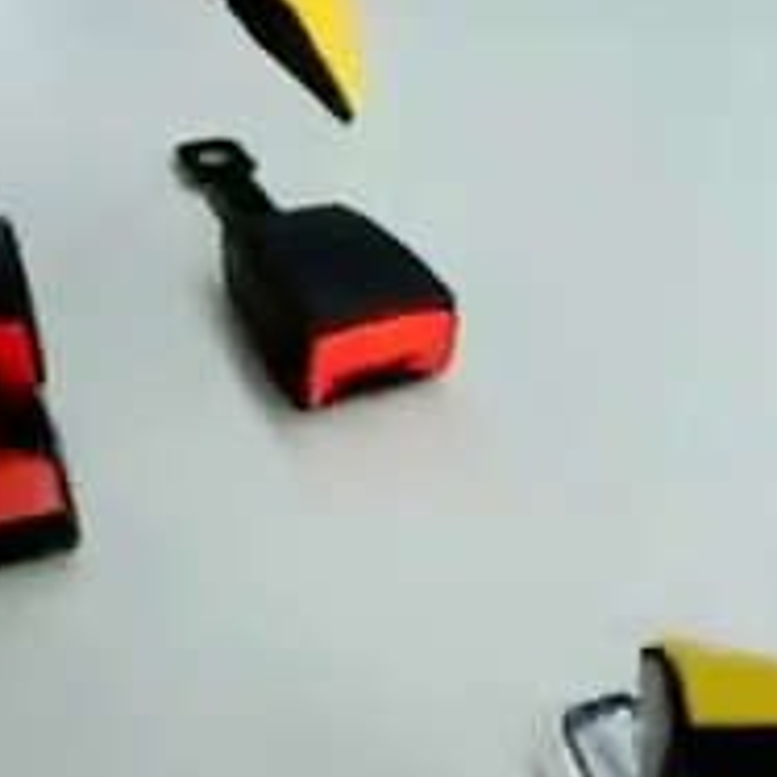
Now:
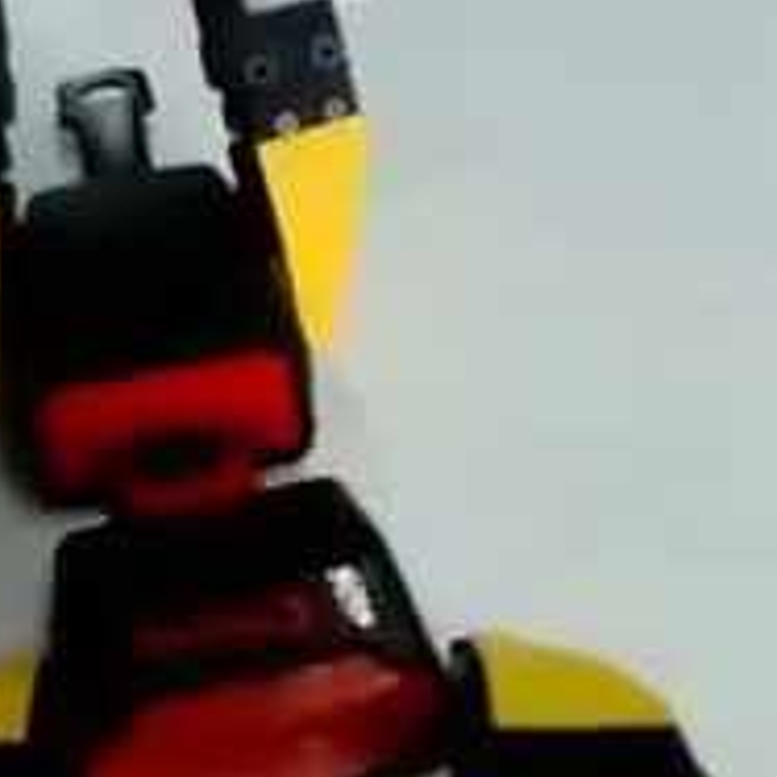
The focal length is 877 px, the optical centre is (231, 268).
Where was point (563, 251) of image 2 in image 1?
[565, 253]
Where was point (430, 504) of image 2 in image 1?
[513, 393]
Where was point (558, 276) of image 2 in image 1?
[565, 268]
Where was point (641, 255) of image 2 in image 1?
[616, 256]
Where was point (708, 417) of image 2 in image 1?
[668, 348]
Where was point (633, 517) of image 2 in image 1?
[631, 400]
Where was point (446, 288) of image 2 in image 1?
[496, 275]
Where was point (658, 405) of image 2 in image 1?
[636, 341]
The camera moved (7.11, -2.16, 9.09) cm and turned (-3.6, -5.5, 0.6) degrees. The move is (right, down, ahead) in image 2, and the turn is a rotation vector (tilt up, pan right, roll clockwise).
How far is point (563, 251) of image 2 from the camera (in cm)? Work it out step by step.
Same point in image 1: (565, 253)
Lens distortion: too large to triangulate
Depth ≈ 20.2 cm
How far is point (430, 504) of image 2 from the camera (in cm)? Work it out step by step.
Same point in image 1: (513, 393)
Lens distortion: too large to triangulate
Depth ≈ 14.9 cm
